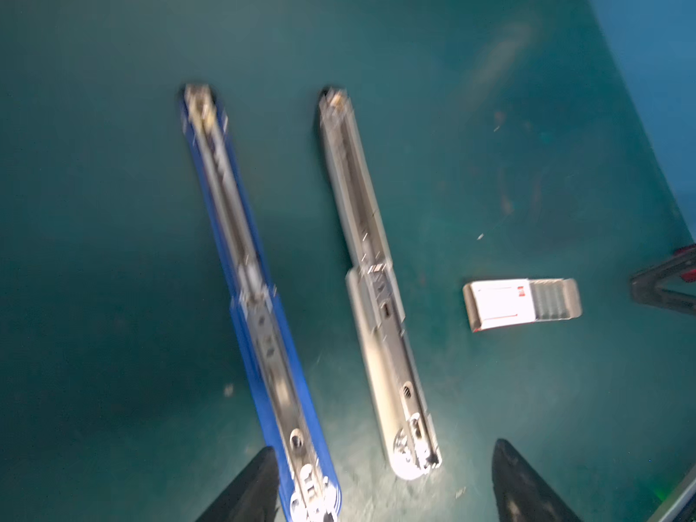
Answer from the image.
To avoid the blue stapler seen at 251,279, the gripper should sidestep right.
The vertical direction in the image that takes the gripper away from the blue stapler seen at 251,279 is down.
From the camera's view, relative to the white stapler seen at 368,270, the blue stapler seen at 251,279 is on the left.
